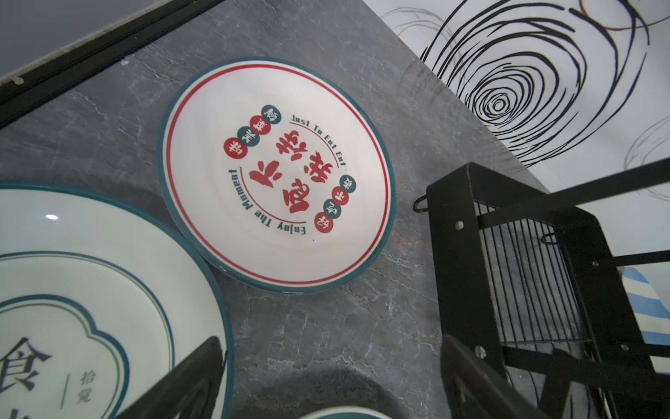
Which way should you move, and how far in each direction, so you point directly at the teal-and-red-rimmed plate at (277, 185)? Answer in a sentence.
To aim the arm at the teal-and-red-rimmed plate at (277, 185), jog it 4.9 centimetres left and 1.3 centimetres up.
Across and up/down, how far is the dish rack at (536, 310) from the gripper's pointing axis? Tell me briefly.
The gripper should go 27.9 centimetres right and 17.1 centimetres down.
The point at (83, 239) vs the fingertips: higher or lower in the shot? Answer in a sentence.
In the shot, the point at (83, 239) appears higher than the fingertips.
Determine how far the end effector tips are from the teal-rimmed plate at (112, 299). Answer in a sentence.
The teal-rimmed plate at (112, 299) is located 13.7 centimetres from the end effector's fingertips.
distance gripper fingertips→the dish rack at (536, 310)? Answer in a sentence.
The separation between the fingertips and the dish rack at (536, 310) measures 36.6 centimetres.
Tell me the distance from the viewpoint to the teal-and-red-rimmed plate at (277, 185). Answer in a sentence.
Seen from the camera, the teal-and-red-rimmed plate at (277, 185) lies at a depth of 20.6 centimetres.
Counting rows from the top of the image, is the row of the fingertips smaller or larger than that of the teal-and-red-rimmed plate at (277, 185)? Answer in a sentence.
The row number is larger for the fingertips.
